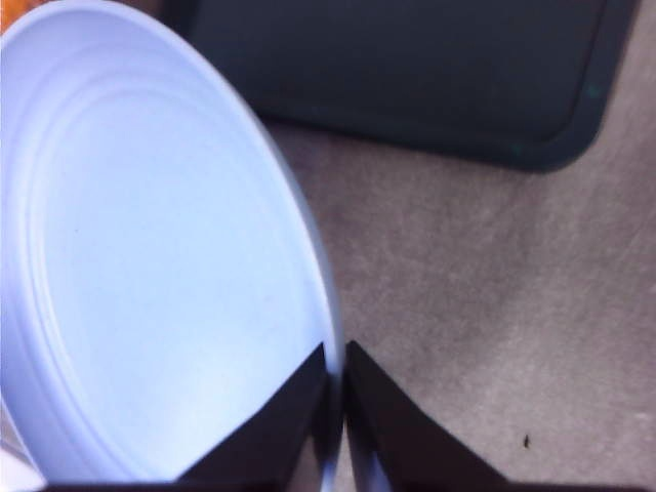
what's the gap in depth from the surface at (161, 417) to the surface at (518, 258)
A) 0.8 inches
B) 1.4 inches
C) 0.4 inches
B)
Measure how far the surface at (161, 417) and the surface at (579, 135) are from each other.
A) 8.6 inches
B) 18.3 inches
A)
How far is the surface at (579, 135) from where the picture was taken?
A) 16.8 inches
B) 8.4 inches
B)
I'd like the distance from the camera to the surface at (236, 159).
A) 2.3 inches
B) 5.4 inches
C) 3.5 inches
B)
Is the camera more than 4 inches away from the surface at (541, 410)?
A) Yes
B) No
A)
